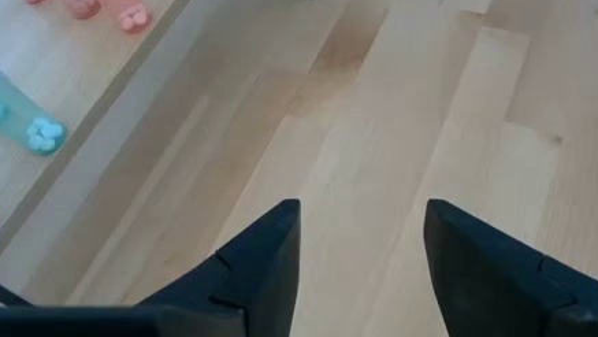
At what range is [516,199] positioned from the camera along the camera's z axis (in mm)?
341

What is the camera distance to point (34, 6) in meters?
0.329

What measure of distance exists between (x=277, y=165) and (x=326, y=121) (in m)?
0.061

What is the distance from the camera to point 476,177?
35.5 centimetres

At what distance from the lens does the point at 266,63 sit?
1.486ft

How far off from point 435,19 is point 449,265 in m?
0.401

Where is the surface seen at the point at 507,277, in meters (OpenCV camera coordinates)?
(0.032, 0.017, 0.067)

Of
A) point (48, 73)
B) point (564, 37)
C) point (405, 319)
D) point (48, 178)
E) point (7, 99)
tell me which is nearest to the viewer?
point (7, 99)

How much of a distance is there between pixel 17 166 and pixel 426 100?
12.41 inches

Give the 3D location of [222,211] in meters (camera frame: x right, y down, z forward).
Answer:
(-0.066, 0.037, 0.390)

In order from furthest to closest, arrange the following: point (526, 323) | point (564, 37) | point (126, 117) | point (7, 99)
1. point (126, 117)
2. point (564, 37)
3. point (7, 99)
4. point (526, 323)

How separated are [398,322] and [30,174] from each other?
0.258 metres

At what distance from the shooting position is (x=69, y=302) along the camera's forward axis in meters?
0.384

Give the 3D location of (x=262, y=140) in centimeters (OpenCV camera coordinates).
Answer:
(-3.4, -2.7, 41.4)

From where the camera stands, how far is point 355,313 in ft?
1.085

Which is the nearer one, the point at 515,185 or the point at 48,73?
the point at 48,73

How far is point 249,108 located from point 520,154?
0.248 m

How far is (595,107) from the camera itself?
0.359 metres

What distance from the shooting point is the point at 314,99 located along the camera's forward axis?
1.384 ft

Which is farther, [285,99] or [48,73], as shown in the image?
[285,99]

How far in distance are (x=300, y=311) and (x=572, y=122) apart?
272mm

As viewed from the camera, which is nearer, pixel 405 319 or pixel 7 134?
pixel 7 134

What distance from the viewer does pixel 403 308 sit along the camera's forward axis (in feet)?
1.066
